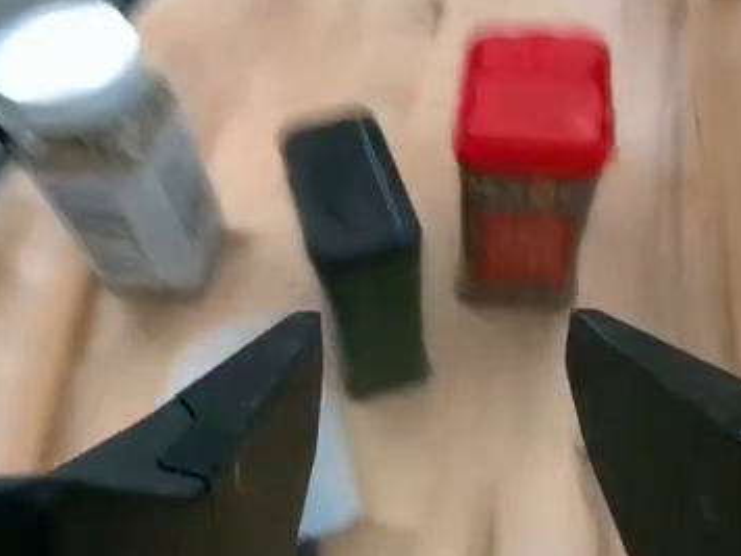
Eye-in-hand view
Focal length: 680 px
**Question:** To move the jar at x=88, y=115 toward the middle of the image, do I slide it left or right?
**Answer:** Right

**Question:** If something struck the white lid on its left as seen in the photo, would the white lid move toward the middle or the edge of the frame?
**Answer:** The middle

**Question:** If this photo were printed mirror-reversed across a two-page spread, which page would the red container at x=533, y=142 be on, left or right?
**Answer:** Left

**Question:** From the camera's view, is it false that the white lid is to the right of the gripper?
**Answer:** Yes

